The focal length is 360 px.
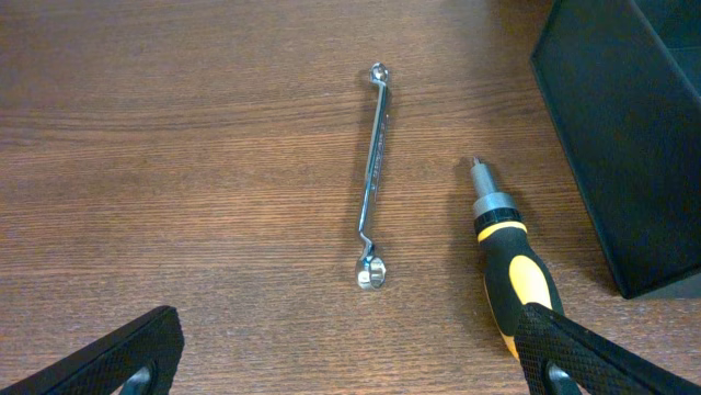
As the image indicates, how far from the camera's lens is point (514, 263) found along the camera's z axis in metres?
0.164

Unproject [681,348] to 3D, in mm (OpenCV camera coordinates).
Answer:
(156, 71, 166)

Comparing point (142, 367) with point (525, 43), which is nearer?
point (142, 367)

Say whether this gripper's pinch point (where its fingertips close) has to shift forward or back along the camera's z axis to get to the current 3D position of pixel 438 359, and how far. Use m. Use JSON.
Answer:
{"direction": "forward", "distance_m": 0.077}

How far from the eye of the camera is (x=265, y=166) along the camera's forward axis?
0.778 ft

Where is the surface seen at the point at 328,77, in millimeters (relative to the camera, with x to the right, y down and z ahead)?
(-18, -93, 275)

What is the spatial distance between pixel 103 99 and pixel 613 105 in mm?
352

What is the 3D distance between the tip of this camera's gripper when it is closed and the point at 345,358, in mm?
92

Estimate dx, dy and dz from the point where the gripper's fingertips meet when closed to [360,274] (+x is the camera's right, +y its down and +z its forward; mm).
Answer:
(6, 8, 98)

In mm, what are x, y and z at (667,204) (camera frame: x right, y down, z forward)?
(137, 3, 153)

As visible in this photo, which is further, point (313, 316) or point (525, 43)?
point (525, 43)

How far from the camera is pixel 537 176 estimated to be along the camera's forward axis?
0.217 metres

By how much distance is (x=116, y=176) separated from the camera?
0.242 m

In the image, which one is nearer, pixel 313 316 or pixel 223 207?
pixel 313 316

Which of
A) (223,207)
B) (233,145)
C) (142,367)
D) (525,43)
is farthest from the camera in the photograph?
(525,43)

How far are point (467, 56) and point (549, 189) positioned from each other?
0.409 ft

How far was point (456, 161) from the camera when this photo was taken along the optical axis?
0.227m

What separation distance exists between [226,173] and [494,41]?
22.9cm

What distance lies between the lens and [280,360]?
0.581ft

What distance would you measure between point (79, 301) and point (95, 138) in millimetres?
124

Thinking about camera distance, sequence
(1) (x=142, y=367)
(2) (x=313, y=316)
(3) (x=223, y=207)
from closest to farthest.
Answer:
(1) (x=142, y=367)
(2) (x=313, y=316)
(3) (x=223, y=207)

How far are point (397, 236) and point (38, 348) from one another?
0.203 metres

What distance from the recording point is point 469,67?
0.268 m

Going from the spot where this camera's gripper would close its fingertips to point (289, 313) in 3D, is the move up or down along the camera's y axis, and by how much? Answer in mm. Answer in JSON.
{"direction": "down", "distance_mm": 27}

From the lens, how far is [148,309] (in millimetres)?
195

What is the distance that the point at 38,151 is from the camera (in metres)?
0.259

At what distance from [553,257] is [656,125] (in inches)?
3.07
